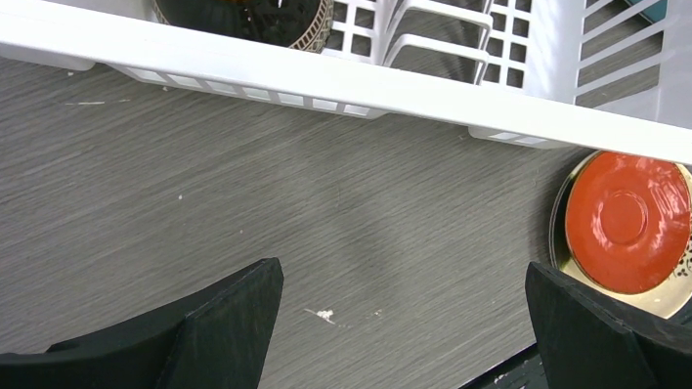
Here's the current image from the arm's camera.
[request] Considering only the image, should the red saucer at x=629, y=203 be slid left or right to align with the gripper?
[reply] left
[request] Judging by the image, which way, down or up, should the dish rack at x=73, y=23 go to reach the red saucer at x=629, y=203?
[reply] down
[request] Which way, right or left, must a person slide the dish rack at x=73, y=23 in this image to put it in line with the gripper?
[reply] right
[request] Is the dish rack at x=73, y=23 supposed to come closer to the camera or go farther from the camera to get to the red saucer at x=629, y=203?
[reply] farther
